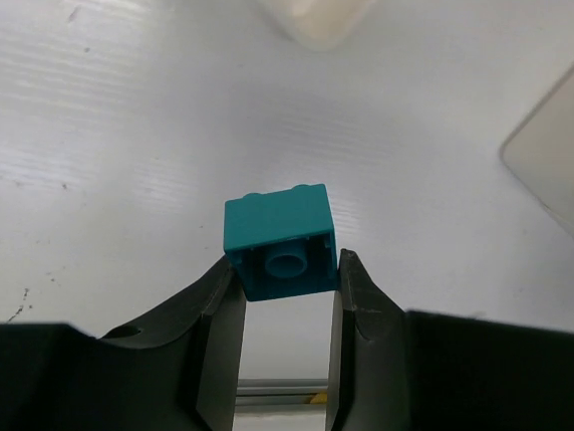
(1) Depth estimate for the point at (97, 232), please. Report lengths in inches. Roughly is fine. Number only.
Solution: 10
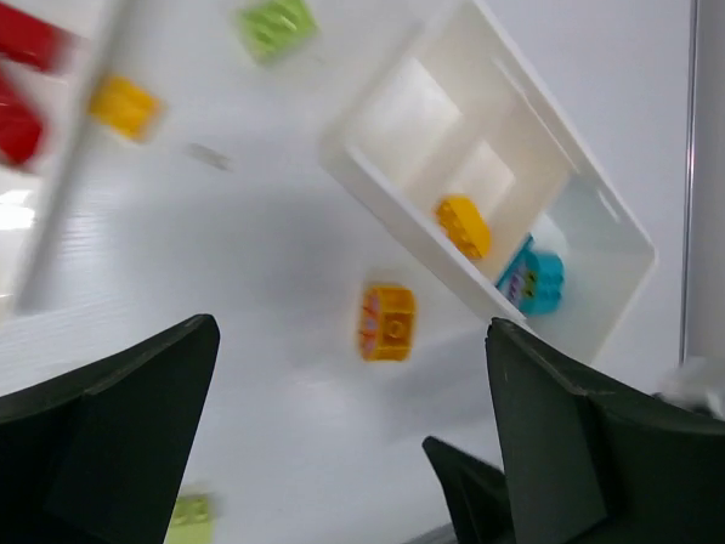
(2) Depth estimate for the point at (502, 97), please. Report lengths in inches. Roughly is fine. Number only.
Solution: 15
